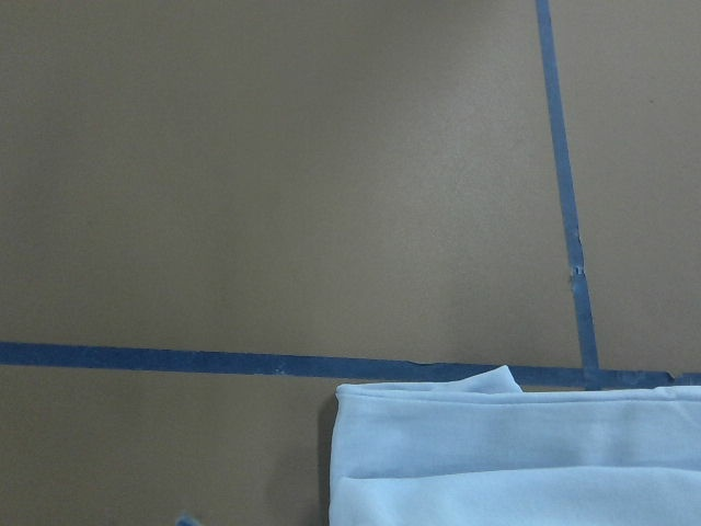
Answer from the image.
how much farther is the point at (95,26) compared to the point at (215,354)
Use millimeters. 44 mm
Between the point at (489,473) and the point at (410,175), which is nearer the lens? The point at (489,473)
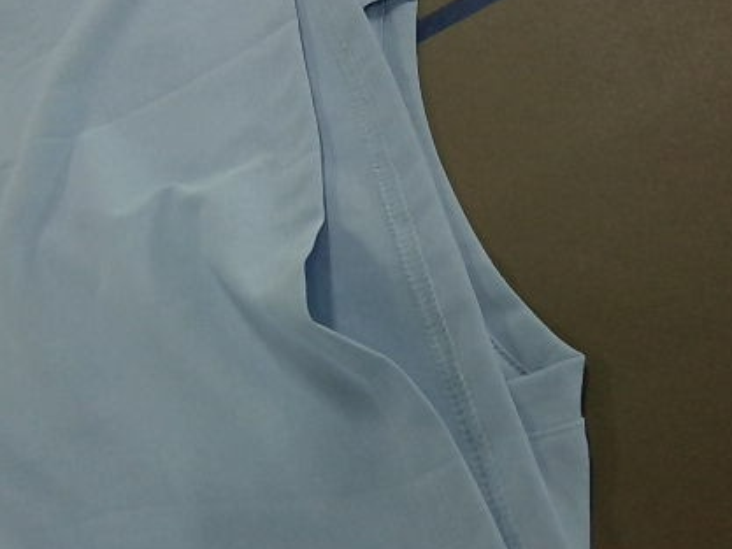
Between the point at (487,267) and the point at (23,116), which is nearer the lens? The point at (487,267)
